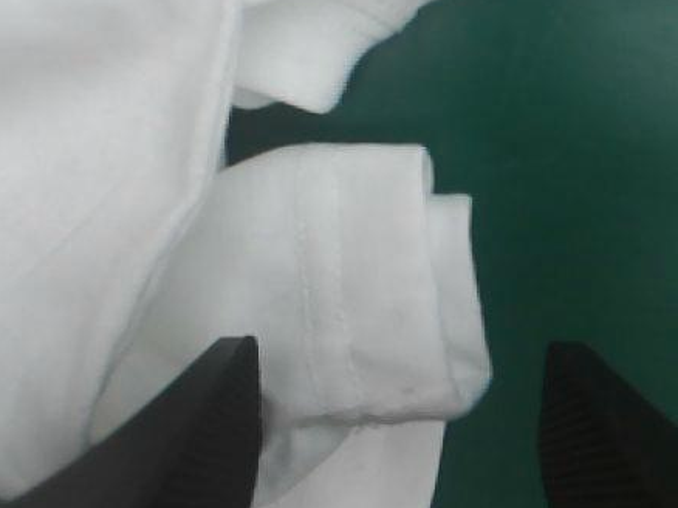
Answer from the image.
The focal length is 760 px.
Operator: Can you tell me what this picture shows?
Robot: It shows folded, rumpled white cloth with stitched seams on a dark green surface, with two dark gripper fingers at the bottom of the view.
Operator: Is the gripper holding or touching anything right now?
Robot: The fingers are open with nothing held between them, though the left one may be touching the cloth.
Operator: In this picture, how far from the camera is the spot at x=525, y=418? I need it in centimetres.
Robot: 16.2 cm.
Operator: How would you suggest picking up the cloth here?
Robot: Pinch a raised fold or edge gently and lift slowly so it doesn't snag or bunch up.
Operator: Give me the depth of the point located at x=362, y=307. I need it in centimetres.
Robot: 13.2 cm.
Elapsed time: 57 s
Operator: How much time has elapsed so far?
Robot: 57 seconds
